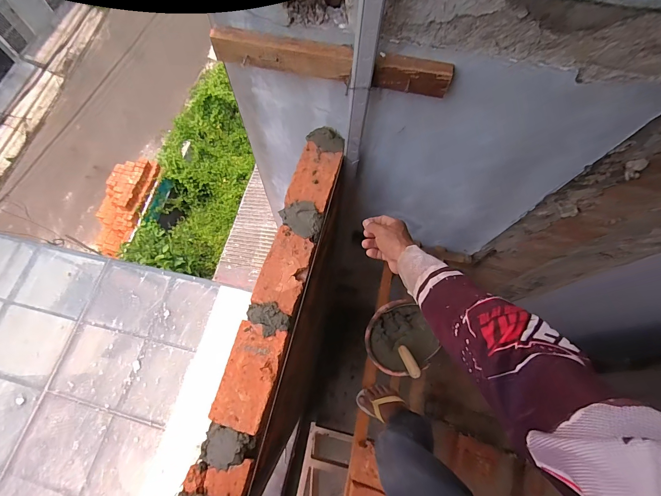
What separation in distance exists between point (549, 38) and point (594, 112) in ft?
0.610

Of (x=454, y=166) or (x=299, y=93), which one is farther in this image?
(x=454, y=166)

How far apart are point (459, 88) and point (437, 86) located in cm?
6.1

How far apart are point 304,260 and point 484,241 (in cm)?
80.8

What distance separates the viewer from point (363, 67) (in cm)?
56.3

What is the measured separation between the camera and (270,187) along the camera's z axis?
115.0 centimetres

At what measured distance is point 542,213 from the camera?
37.15 inches

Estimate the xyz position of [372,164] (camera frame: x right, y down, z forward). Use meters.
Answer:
(0.121, -0.241, 0.924)

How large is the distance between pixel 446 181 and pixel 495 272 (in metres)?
0.711

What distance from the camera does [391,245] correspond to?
1.752ft

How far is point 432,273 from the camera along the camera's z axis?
0.473 meters

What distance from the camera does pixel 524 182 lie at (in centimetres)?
84.8

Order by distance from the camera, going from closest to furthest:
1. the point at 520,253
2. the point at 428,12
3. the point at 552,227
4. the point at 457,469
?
the point at 428,12
the point at 552,227
the point at 520,253
the point at 457,469

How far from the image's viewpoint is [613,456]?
0.214 metres

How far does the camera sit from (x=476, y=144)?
2.452 feet

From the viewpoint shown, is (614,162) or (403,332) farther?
(403,332)

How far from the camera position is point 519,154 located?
749 mm

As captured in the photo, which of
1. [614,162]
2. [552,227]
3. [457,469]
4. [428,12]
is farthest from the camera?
[457,469]

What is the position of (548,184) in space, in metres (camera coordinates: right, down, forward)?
(0.566, -0.164, 0.827)

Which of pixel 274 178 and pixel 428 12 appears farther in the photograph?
pixel 274 178

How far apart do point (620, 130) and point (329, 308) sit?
232.1 cm

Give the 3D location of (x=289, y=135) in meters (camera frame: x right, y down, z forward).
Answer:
(-0.112, -0.312, 0.882)

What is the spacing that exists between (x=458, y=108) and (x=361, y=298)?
2.154m
